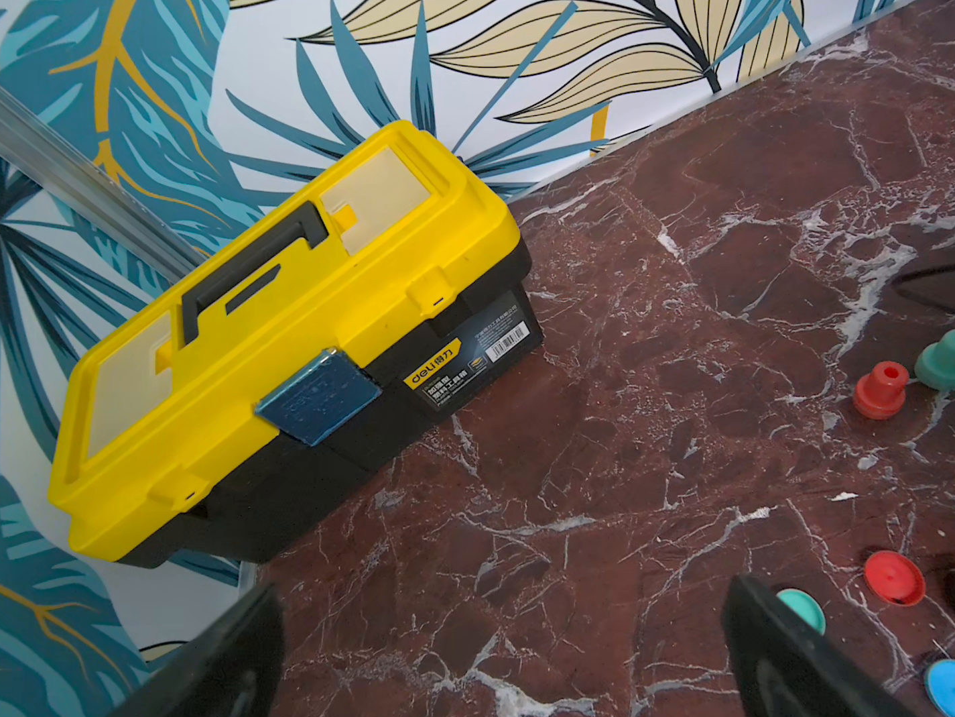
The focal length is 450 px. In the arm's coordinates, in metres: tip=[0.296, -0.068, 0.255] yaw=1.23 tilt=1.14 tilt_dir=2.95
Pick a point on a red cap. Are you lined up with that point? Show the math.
Red cap: at (891, 573)
Going straight down, the gripper lands at: (627, 668)
Gap right in the picture ≈ 0.158 m
Gap up in the picture ≈ 0.039 m
Picture right, in the arm's axes = (cos(yaw), sin(yaw)) = (cos(1.23), sin(1.23)) = (0.334, 0.942)
Picture up, in the arm's axes = (-sin(yaw), cos(yaw)) = (-0.942, 0.334)
Move = gap right * picture right + gap up * picture up = 0.158 * (0.334, 0.942) + 0.039 * (-0.942, 0.334) = (0.016, 0.162) m
New position = tip + move = (0.296, -0.068) + (0.016, 0.162) = (0.312, 0.094) m
Distance to move = sqrt(0.016^2 + 0.162^2) = 0.163 m
Lined up (within 0.02 m)? 0.163 >= 0.02, so no
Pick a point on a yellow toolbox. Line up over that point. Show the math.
Yellow toolbox: at (351, 319)
Going straight down, the gripper lands at: (627, 668)
Gap right in the picture ≈ -0.135 m
Gap up in the picture ≈ 0.175 m
Picture right, in the arm's axes = (cos(yaw), sin(yaw)) = (cos(1.23), sin(1.23)) = (0.334, 0.942)
Picture up, in the arm's axes = (-sin(yaw), cos(yaw)) = (-0.942, 0.334)
Move = gap right * picture right + gap up * picture up = -0.135 * (0.334, 0.942) + 0.175 * (-0.942, 0.334) = (-0.210, -0.069) m
New position = tip + move = (0.296, -0.068) + (-0.210, -0.069) = (0.086, -0.137) m
Distance to move = sqrt((-0.210)^2 + (-0.069)^2) = 0.221 m
Lined up to begin with (within 0.02 m)? 0.221 >= 0.02, so no
